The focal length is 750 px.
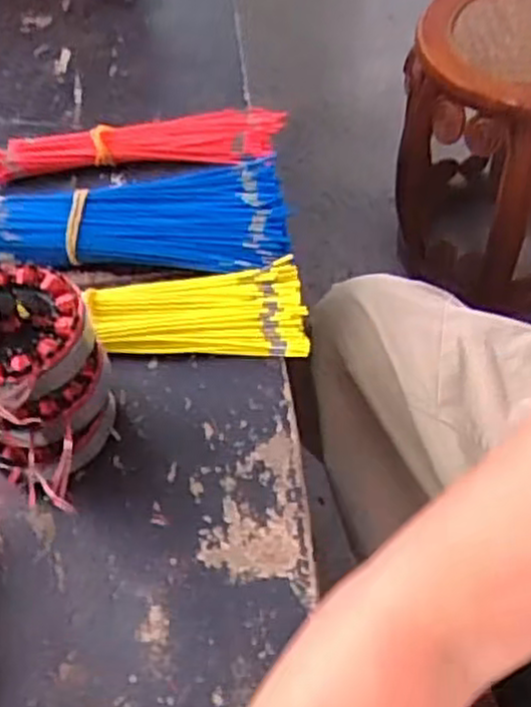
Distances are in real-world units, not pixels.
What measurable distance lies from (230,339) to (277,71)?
3.785 ft

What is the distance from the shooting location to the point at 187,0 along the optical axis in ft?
2.53

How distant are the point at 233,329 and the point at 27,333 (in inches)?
5.28

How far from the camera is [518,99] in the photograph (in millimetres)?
944

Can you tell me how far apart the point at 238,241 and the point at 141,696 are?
323 mm

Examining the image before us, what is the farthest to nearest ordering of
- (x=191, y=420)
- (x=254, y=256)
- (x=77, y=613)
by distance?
(x=254, y=256)
(x=191, y=420)
(x=77, y=613)

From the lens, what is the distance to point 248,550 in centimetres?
43.8

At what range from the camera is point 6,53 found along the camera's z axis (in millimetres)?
755

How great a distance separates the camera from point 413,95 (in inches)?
41.85

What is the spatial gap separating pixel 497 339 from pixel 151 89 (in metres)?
0.39

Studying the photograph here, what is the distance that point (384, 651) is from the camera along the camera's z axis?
27.2 cm

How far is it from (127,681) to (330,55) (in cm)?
145.1

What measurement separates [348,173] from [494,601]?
1.22 m

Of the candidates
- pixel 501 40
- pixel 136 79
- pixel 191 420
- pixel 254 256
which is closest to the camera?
pixel 191 420

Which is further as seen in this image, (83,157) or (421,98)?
(421,98)

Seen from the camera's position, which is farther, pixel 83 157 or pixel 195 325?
pixel 83 157

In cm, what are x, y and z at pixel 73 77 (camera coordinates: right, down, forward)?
(-17.1, -24.5, 72.5)

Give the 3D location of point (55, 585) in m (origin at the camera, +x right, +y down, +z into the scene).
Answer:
(-0.125, 0.138, 0.441)

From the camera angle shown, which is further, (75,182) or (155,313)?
(75,182)

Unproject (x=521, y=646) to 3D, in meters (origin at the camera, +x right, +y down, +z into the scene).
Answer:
(0.098, 0.112, 0.274)

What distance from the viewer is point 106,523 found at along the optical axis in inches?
18.11

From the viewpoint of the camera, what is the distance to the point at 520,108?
3.074 ft

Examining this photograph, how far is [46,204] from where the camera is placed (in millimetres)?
595
